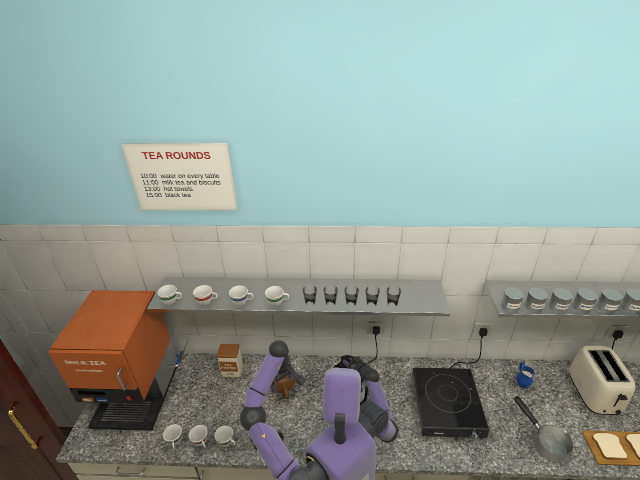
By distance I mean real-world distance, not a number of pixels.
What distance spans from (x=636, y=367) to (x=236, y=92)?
2358 mm

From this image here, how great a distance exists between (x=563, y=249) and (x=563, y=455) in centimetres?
85.8

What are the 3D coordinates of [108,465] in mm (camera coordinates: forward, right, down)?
(1907, -952, 1015)

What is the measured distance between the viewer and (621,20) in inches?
52.99

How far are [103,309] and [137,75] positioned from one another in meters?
1.009

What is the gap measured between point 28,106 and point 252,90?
854 mm

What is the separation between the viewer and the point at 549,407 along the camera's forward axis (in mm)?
2003

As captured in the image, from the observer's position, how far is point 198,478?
1.948m

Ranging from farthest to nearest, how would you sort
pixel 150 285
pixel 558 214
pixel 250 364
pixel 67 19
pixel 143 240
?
pixel 250 364
pixel 150 285
pixel 143 240
pixel 558 214
pixel 67 19

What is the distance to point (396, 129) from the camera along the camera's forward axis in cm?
157.8

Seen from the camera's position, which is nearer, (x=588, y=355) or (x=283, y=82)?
(x=283, y=82)

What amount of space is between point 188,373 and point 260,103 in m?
1.444

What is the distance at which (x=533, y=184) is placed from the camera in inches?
66.22

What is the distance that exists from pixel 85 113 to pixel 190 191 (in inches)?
18.52

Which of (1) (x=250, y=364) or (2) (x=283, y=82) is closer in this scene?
(2) (x=283, y=82)

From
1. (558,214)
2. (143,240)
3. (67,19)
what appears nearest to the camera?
(67,19)

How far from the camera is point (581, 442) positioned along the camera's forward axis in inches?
73.24

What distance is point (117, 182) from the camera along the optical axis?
175.6 cm

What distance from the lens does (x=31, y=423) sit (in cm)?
185.4

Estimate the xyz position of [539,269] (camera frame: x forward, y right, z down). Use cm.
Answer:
(191.3, 99.1, 13.3)

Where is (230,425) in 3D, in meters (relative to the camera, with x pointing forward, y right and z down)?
(1.962, -0.415, 0.859)

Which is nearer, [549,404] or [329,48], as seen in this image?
[329,48]

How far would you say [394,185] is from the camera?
1710 mm
